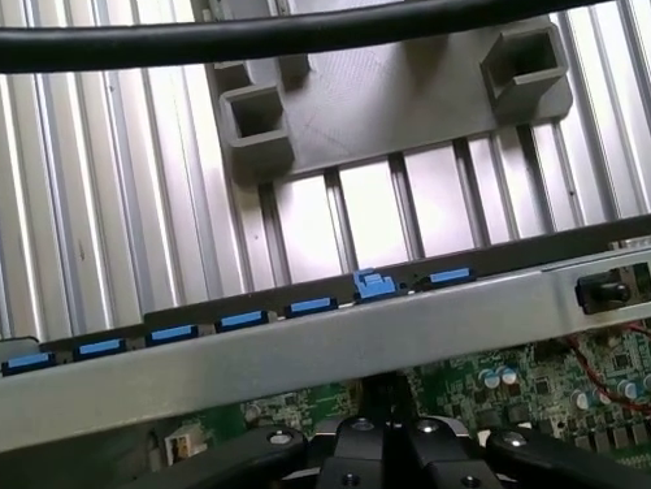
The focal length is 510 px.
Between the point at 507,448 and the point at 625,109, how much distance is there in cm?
27.9

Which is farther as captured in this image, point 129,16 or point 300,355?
point 129,16

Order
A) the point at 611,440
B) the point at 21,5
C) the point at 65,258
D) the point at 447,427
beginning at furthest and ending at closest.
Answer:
the point at 21,5
the point at 65,258
the point at 611,440
the point at 447,427

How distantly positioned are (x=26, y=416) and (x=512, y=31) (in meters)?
0.266

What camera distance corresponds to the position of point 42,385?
0.400 ft

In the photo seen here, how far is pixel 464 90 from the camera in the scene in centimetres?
30.1

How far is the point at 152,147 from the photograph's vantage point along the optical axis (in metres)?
0.306

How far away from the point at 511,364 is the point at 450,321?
0.167 metres

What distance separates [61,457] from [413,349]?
133mm

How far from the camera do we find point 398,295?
137mm

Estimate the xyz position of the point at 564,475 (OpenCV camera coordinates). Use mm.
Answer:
(44, 42, 91)

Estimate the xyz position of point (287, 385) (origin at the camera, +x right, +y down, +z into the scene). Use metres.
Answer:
(-0.009, 0.034, 0.121)

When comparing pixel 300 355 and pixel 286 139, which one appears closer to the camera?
pixel 300 355

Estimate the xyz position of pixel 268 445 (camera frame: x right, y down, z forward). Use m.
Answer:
(-0.012, 0.041, 0.104)

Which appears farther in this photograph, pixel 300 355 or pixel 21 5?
pixel 21 5

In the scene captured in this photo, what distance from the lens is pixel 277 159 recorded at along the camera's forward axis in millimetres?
287

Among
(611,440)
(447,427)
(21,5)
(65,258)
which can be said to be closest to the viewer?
(447,427)

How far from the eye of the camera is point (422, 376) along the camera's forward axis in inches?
10.57

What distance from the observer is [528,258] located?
0.277 m

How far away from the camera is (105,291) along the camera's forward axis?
0.963 feet

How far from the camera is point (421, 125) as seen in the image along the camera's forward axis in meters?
0.300

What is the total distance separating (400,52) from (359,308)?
8.85 inches
